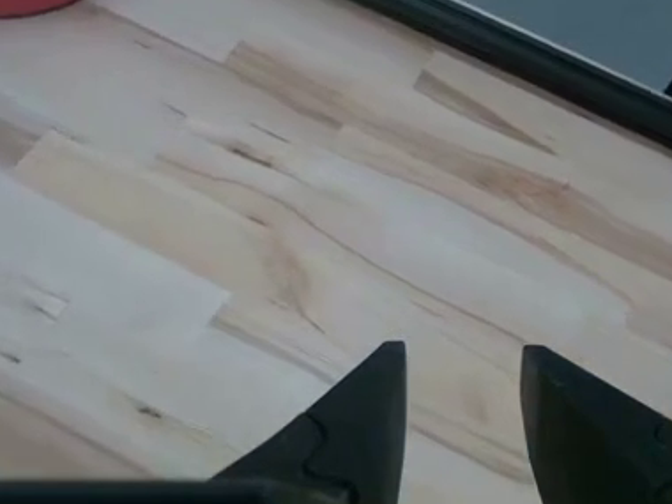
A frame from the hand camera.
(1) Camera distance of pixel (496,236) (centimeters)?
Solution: 34.2cm.
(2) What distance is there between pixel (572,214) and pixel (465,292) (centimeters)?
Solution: 9.0cm.
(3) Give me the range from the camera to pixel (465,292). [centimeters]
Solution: 32.7cm.
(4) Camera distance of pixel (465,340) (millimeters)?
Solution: 316mm.
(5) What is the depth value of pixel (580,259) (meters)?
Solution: 0.336m.
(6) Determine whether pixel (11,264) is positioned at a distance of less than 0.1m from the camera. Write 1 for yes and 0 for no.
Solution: 0
